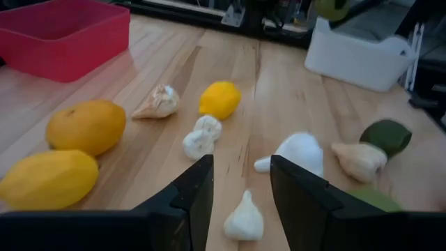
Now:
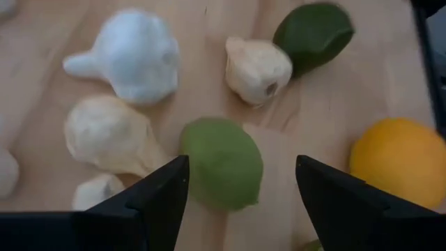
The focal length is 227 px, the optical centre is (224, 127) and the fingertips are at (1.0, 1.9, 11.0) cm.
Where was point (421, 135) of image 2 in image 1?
out of view
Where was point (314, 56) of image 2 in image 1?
[394, 150]
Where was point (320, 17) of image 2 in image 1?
[389, 128]
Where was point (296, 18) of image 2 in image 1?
[374, 129]
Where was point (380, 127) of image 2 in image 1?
out of view
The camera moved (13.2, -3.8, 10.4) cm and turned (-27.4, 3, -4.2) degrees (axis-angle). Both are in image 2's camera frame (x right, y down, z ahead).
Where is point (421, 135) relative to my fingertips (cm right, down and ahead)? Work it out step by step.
Match in image 1: out of view, so can't triangulate
Depth ≈ 14.9 cm
Right of the camera ≈ 13.2 cm
Down from the camera ≈ 0.5 cm
From the fingertips = (right, down, depth) - fingertips = (13.2, 0.5, 14.9) - (1.0, 1.9, 11.0) = (12.2, -1.4, 3.9) cm
Is that point where the fingertips would close? no
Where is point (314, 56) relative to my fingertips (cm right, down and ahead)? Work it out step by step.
Match in image 1: (394, 150)
Lens distortion: small
With the camera's turn undone = (394, 150) rotated by (27.4, -3, 4.2) degrees = (387, 51)
Parallax in x = 387 - 314 = 73 px
Pixels from centre = 387 - 224 = 163 px
Depth = (focal length × move right - pixels from centre × move ahead) / parallax = (227 × 13.2 - 163 × 10.4) / 73 = (2996.4 - 1695.2) / 73 = 1301.2 / 73 = 17.8 cm
Right of the camera = (x - centre x) × depth / focal length = (314 - 224) × 17.8 / 227 = 7.1 cm
Down from the camera = (y - centre y) × depth / focal length = (56 - 127) × 17.8 / 227 = -5.6 cm
From the fingertips = (right, down, depth) - fingertips = (7.1, -5.6, 17.8) - (1.0, 1.9, 11.0) = (6.1, -7.5, 6.8) cm
Is that point where the fingertips would close? no
